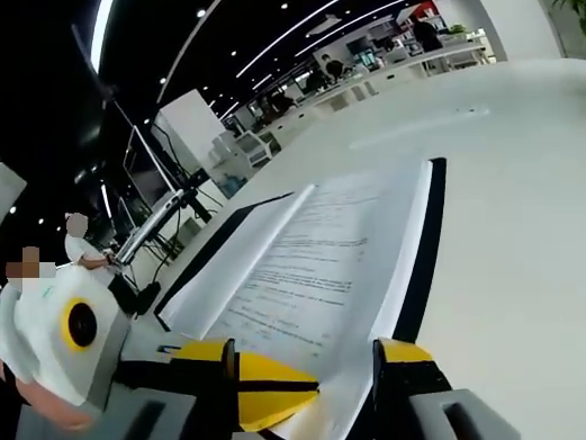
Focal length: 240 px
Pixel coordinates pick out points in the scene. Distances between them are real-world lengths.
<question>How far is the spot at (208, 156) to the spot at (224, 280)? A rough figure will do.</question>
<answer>4.28 meters</answer>
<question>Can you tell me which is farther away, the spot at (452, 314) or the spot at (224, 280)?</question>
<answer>the spot at (224, 280)</answer>
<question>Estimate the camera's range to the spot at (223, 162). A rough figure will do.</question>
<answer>3.96 meters</answer>
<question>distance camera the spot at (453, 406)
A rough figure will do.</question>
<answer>0.04 meters</answer>
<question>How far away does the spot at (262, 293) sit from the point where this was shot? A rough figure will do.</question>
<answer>0.22 meters</answer>
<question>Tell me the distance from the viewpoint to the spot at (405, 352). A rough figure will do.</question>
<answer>0.09 meters</answer>
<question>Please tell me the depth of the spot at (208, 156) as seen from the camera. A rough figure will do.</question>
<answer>4.12 meters</answer>
